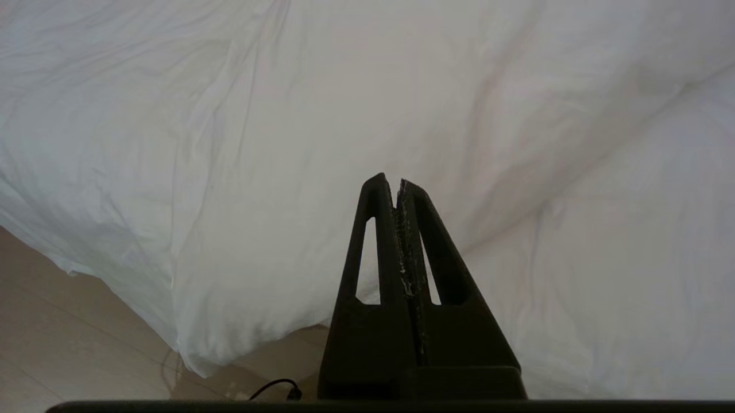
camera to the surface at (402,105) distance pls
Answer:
31.2 cm
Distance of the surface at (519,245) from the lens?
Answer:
34.0 cm
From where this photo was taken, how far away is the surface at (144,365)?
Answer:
111.5 cm
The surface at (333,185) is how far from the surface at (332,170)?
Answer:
1.3 cm
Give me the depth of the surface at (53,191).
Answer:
57.3 cm
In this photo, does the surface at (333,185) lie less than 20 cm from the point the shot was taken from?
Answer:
nope
